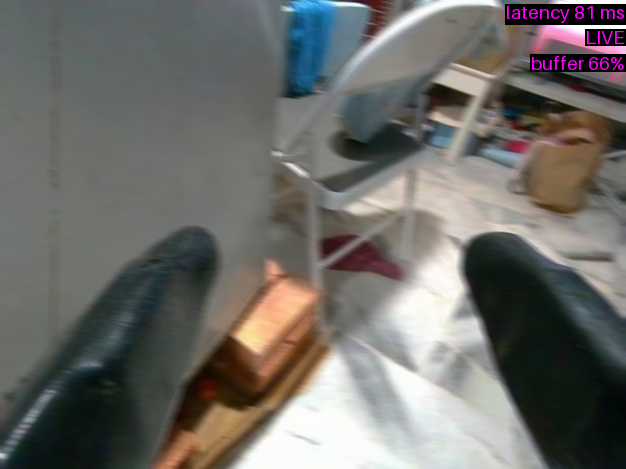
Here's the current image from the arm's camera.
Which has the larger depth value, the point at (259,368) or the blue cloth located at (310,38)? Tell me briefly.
Looks like the blue cloth located at (310,38).
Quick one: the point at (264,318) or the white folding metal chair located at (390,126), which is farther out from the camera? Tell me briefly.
It would be the white folding metal chair located at (390,126).
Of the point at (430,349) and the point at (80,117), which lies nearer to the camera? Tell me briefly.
The point at (80,117) is nearer.
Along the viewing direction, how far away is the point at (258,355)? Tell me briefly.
Estimated at 72.2 cm.
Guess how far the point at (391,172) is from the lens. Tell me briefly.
The camera is 90.5 cm from the point at (391,172).
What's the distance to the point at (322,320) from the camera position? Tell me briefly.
The camera is 96.7 cm from the point at (322,320).
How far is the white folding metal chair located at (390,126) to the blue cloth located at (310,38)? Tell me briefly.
Around 29.4 cm.
